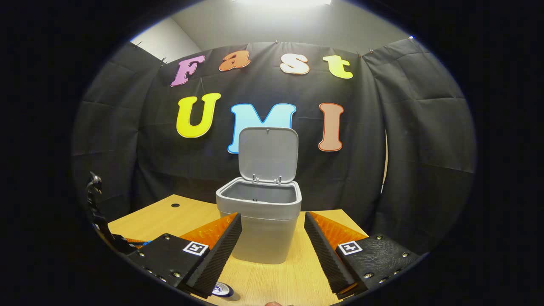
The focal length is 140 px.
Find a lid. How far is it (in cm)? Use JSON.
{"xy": [267, 143], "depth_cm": 42.6}
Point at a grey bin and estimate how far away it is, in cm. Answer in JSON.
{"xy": [263, 196], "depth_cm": 46.5}
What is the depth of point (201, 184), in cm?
71.4
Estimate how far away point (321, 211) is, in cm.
74.4
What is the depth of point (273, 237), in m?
0.262
